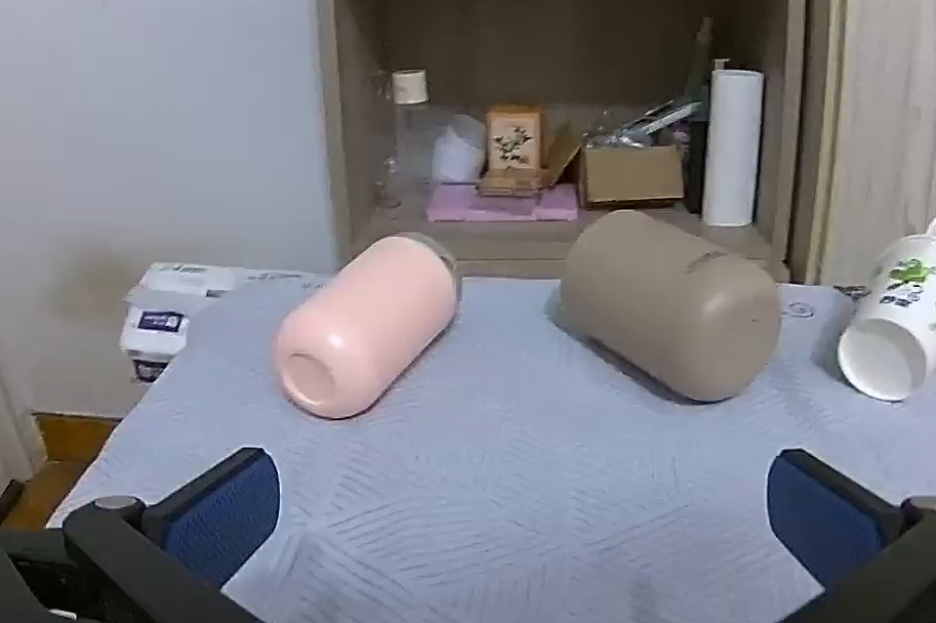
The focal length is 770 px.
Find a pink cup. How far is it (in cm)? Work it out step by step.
Position in the image: (360, 331)
Edge pixels: (327, 285), (408, 366)
Apparent size = √((408 − 327)² + (366 − 285)²) = 115 px
Physical size ≈ 5.9 cm
Depth = focal length × physical size ÷ apparent size = 770 × 5.9 ÷ 115 = 39.5 cm
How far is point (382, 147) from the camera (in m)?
0.92
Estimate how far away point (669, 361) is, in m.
0.37
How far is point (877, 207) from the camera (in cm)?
71.9
